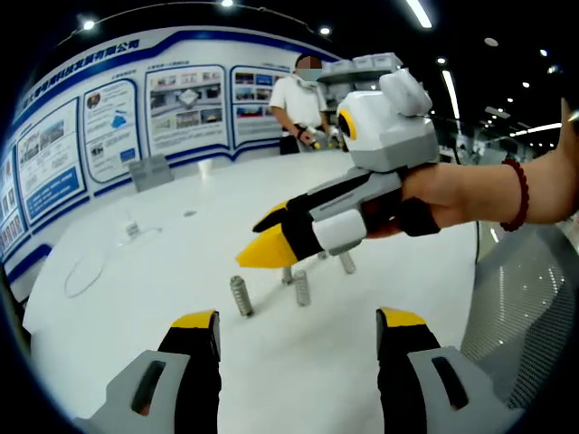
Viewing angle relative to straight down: 64 deg
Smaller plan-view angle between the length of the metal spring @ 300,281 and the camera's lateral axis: 85 deg
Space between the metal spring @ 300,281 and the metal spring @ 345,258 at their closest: 5.8 cm
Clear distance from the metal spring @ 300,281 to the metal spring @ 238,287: 5.3 cm
